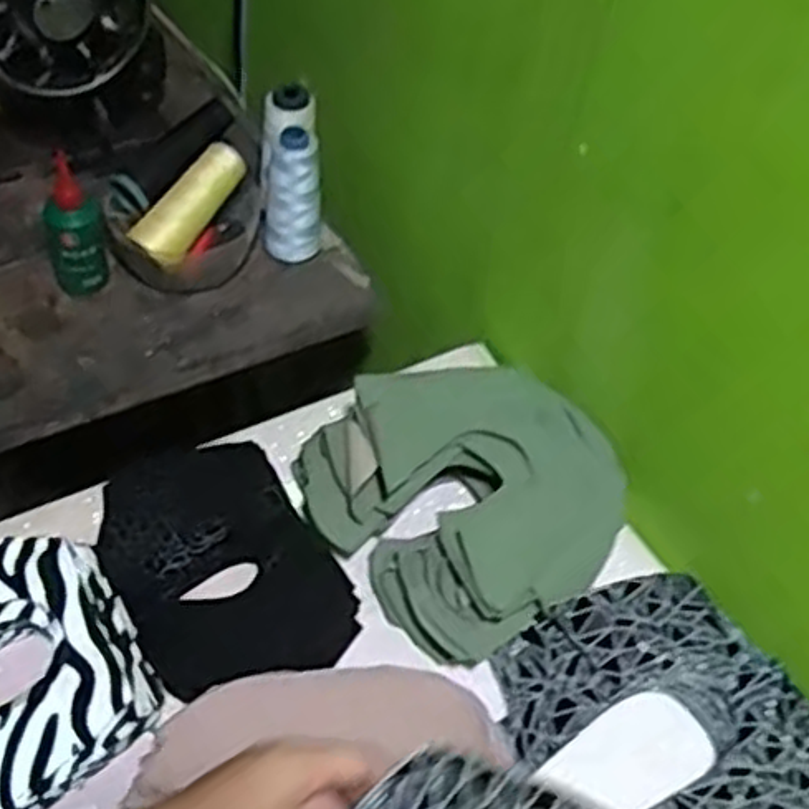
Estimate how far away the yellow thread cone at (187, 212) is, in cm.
78.5
